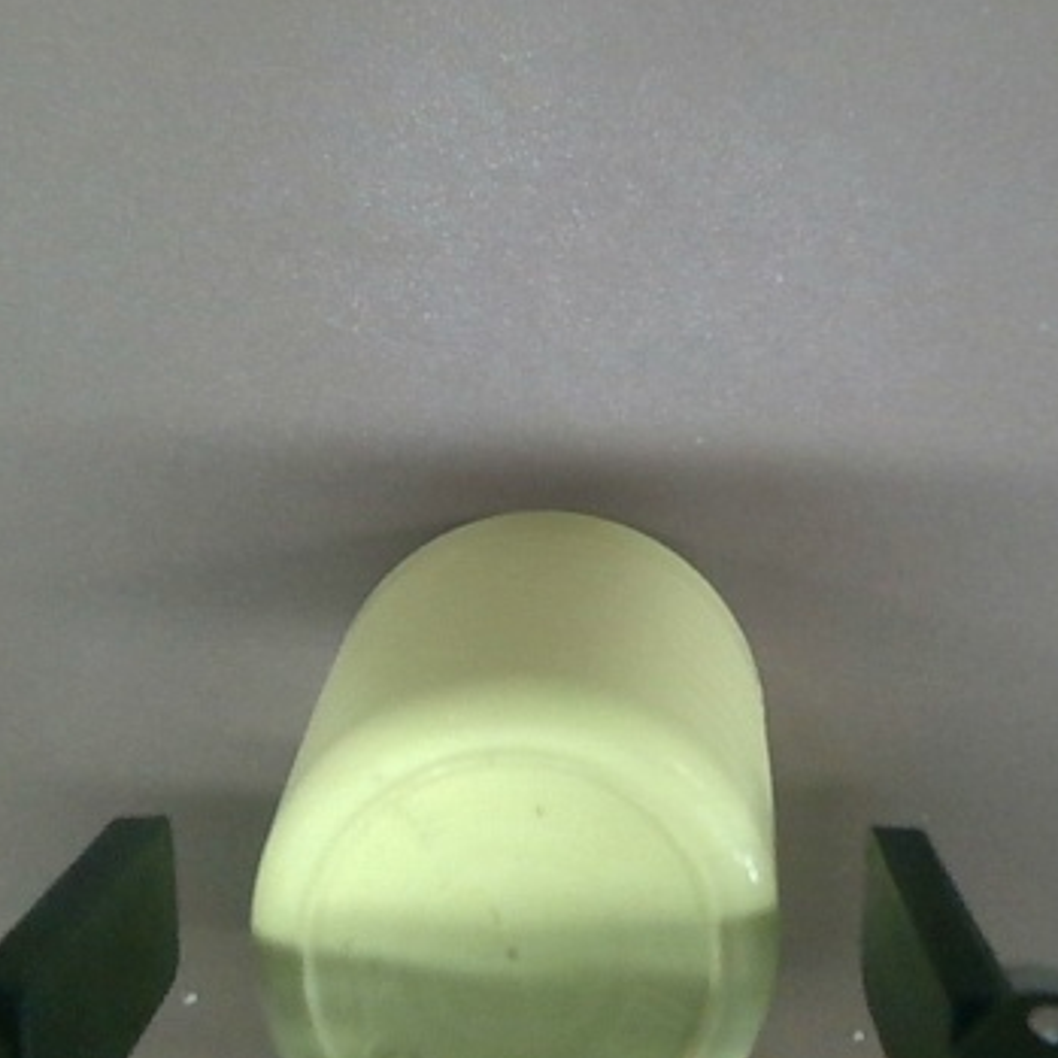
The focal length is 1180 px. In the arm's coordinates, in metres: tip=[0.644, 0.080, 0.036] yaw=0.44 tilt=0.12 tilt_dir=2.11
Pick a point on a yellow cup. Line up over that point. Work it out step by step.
Yellow cup: pixel (516, 907)
Going straight down, the gripper lands at: (530, 856)
Offset right in the picture ~ 0.002 m
Offset up in the picture ~ 0.011 m, after correcting for the viewing angle (in raw pixels, the point is below the landing spot)
Picture right, in the arm's axes = (cos(yaw), sin(yaw)) = (cos(0.44), sin(0.44)) = (0.905, 0.426)
Picture up, in the arm's axes = (-sin(yaw), cos(yaw)) = (-0.426, 0.905)
Move = offset right * picture right + offset up * picture up = 0.002 * (0.905, 0.426) + 0.011 * (-0.426, 0.905) = (-0.003, 0.011) m
New position = tip + move = (0.644, 0.080) + (-0.003, 0.011) = (0.641, 0.091) m
Distance to move = sqrt((-0.003)**2 + 0.011**2) = 0.011 m
Lined up to begin with (within 0.02 m)? 0.011 < 0.02, so yes
